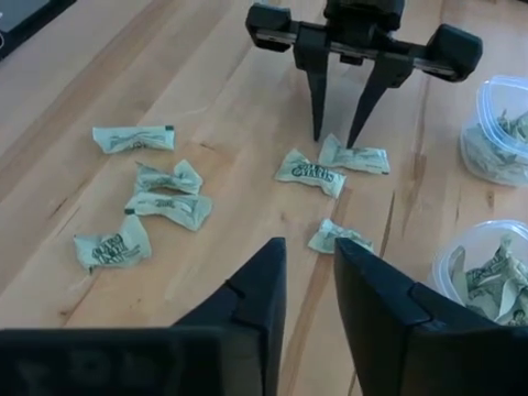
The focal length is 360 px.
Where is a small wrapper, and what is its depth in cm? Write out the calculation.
Location: (365, 160)
Opposite edges: (322, 148), (390, 168)
Apparent size = √((390 − 322)² + (168 − 148)²) = 71 px
Real size ≈ 6.1 cm
Depth = focal length × real size / apparent size = 360 × 6.1 / 71 = 30.9 cm
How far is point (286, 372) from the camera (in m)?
0.219
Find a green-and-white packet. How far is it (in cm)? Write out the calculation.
Location: (116, 251)
Opposite edges: (78, 260), (146, 235)
Apparent size = √((146 − 78)² + (260 − 235)²) = 72 px
Real size ≈ 4.7 cm
Depth = focal length × real size / apparent size = 360 × 4.7 / 72 = 23.5 cm
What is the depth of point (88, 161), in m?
0.274
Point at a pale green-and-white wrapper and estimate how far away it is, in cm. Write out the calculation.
Location: (116, 139)
Opposite edges: (96, 141), (174, 138)
Apparent size = √((174 − 96)² + (141 − 138)²) = 78 px
Real size ≈ 5.8 cm
Depth = focal length × real size / apparent size = 360 × 5.8 / 78 = 26.8 cm
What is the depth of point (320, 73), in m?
0.295
